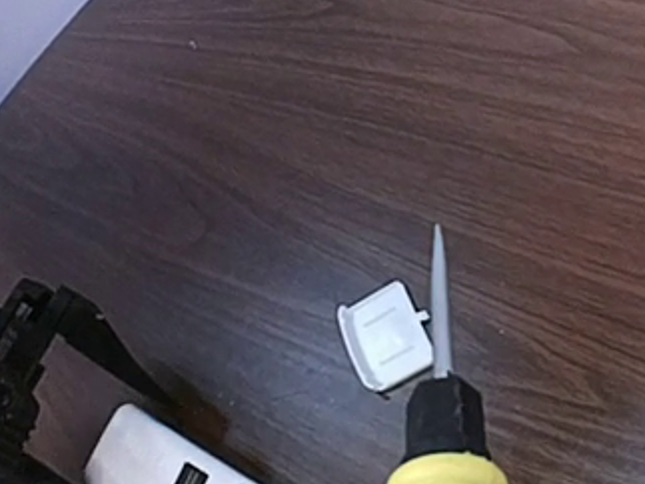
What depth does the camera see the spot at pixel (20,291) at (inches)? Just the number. 12.1
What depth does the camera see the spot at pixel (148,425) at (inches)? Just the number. 13.5
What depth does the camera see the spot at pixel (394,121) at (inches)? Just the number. 15.6
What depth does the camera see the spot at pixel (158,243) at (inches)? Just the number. 17.3
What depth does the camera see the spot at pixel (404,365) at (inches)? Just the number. 12.1
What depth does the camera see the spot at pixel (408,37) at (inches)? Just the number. 17.0
